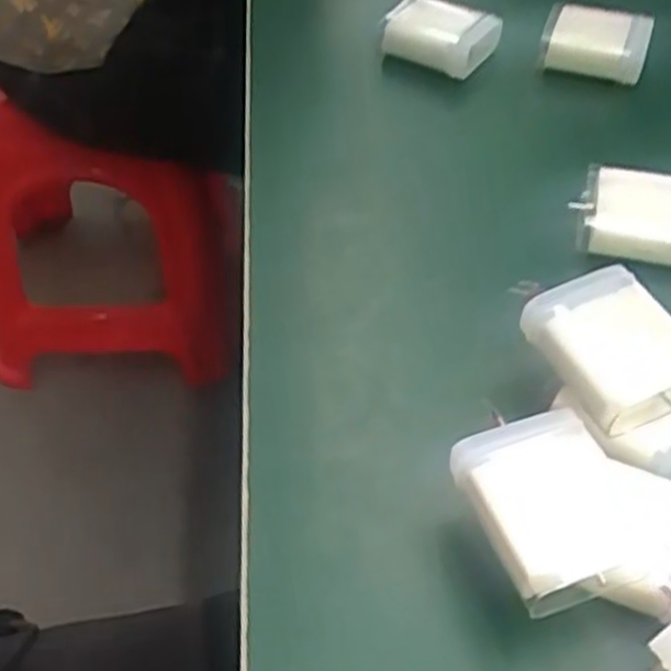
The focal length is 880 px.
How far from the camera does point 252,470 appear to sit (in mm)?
293

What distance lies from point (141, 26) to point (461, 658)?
2.221ft

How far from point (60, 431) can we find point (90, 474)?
0.085m

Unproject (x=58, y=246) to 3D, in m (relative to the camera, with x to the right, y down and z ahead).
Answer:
(-0.483, -0.155, 1.511)

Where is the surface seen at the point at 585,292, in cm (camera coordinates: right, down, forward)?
(8.5, -1.5, 30.1)

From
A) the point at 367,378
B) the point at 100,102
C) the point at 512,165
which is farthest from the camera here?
the point at 100,102

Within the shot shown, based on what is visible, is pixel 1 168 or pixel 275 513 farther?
pixel 1 168

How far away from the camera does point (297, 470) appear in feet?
0.967

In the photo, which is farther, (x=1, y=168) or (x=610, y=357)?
(x=1, y=168)

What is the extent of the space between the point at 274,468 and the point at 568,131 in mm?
300

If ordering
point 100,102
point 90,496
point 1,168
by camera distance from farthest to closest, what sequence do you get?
1. point 90,496
2. point 1,168
3. point 100,102

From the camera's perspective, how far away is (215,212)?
0.997 metres

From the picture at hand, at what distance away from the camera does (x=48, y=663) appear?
1.384ft

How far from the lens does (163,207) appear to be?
99.1 cm

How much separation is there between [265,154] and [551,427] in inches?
7.90

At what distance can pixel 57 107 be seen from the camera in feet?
2.900

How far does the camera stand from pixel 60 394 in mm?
1264

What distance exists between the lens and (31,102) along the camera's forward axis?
901mm

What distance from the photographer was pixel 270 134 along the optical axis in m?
0.415

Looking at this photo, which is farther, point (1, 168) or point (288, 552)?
point (1, 168)

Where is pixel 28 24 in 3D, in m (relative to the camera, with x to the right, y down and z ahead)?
(-0.282, -0.285, 0.788)

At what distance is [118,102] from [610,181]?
0.599 metres

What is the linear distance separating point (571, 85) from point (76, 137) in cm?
58.7
